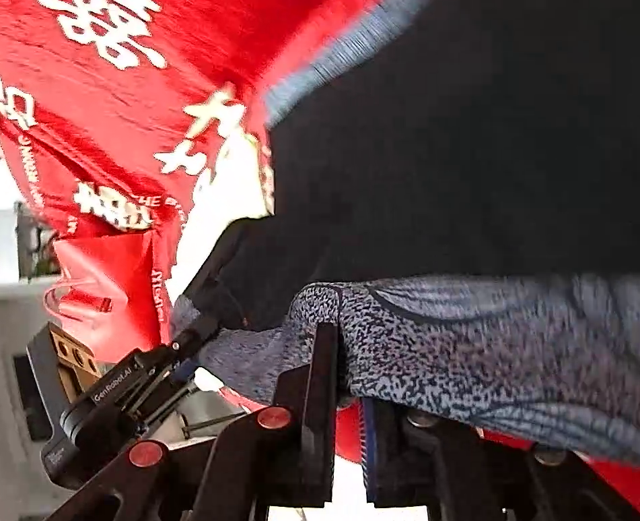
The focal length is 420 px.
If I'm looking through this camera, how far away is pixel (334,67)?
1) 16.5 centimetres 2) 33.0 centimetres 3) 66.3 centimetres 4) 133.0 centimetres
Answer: 2)
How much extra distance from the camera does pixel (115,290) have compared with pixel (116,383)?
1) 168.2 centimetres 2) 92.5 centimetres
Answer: 2)
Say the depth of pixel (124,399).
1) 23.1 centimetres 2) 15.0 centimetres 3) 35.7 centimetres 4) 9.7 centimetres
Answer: 1)
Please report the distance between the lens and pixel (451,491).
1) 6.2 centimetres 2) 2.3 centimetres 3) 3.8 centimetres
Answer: 1)
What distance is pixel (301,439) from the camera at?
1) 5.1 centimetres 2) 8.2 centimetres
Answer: 2)
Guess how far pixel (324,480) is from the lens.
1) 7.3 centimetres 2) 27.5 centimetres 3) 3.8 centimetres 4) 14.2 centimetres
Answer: 1)
